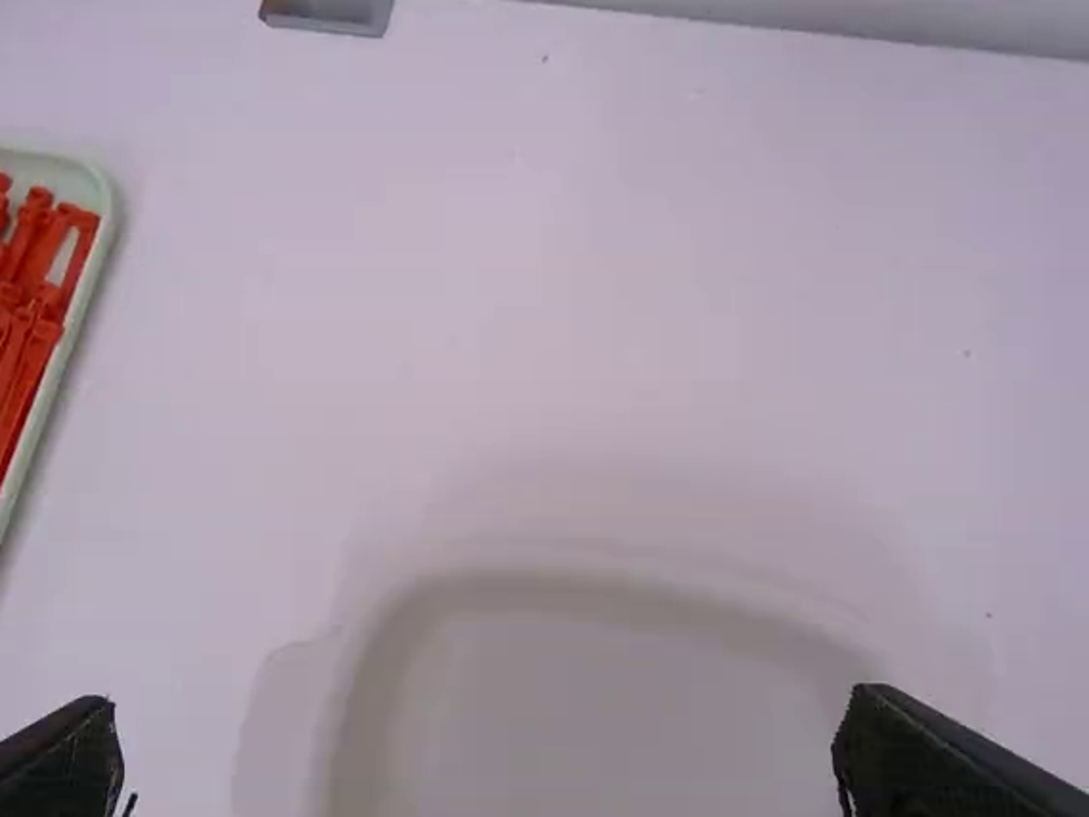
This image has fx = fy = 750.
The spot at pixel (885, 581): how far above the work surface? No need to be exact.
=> It's 0.00m up.
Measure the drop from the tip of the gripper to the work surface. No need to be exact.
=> I'd estimate 0.19m.
